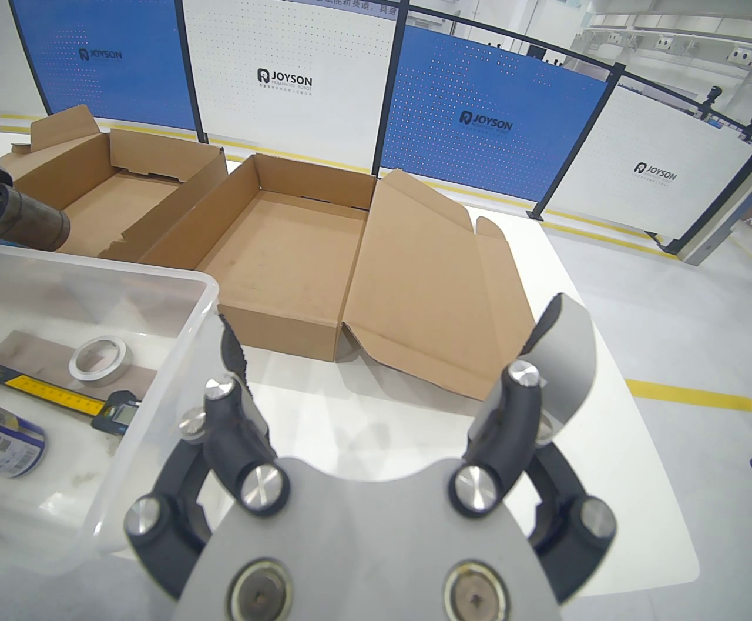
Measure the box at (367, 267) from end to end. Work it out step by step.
Real span ≈ 48.3 cm
Opposite edges: (176, 223), (528, 305)
Span in pixels = sqrt((528 - 176)^2 + (305 - 223)^2) = 361 px
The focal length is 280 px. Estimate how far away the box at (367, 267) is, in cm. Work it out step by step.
Depth = focal length * real span / span in pixels = 280 * 48.3 / 361 = 37.5 cm
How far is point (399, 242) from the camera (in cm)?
38.1
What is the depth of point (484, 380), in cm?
30.0
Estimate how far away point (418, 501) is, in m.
0.057
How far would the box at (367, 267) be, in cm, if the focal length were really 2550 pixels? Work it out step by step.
Depth = focal length * real span / span in pixels = 2550 * 48.3 / 361 = 341.2 cm
